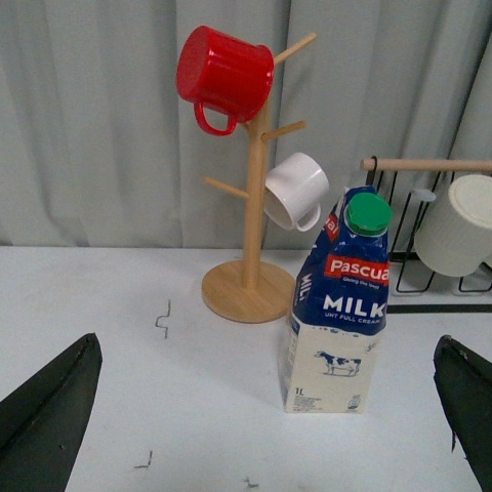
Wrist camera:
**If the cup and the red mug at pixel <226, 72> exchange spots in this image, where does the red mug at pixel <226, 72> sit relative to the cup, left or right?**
right

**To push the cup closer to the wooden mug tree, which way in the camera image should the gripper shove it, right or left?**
left

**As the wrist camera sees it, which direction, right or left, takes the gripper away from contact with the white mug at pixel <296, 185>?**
left

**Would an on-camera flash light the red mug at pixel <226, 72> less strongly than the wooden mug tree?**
no

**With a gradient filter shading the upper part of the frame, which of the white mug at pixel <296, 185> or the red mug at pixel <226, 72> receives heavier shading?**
the red mug

